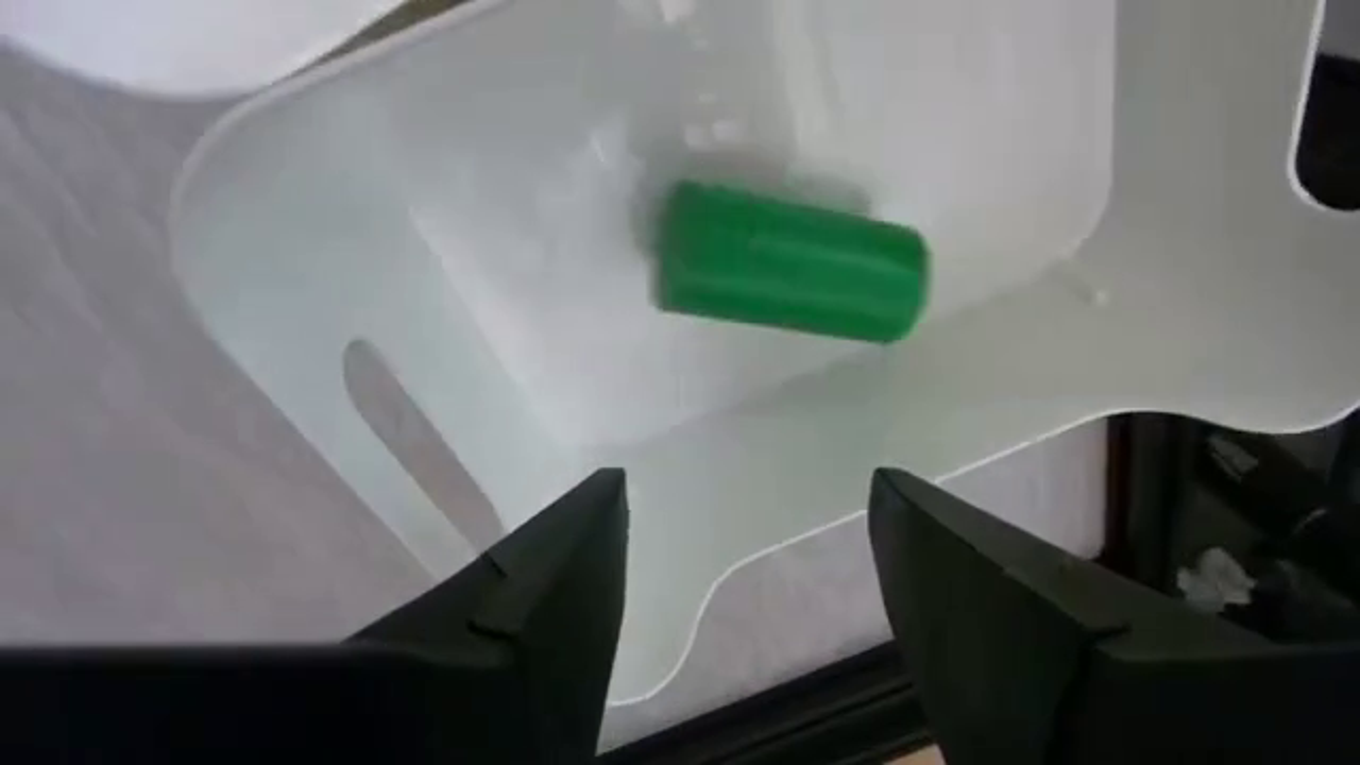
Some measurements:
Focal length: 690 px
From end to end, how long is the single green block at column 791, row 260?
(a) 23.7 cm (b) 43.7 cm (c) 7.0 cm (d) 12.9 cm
c

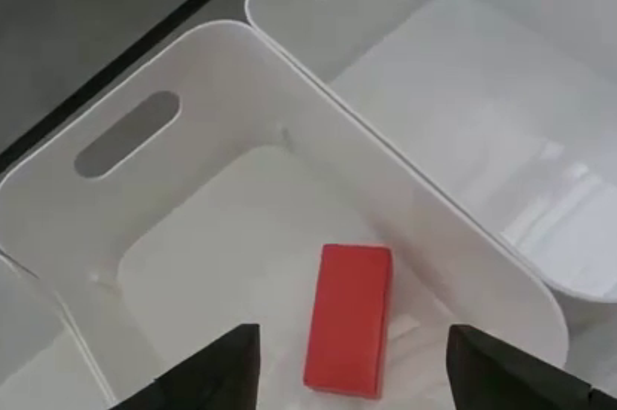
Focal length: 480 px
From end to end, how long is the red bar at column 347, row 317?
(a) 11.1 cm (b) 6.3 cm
b

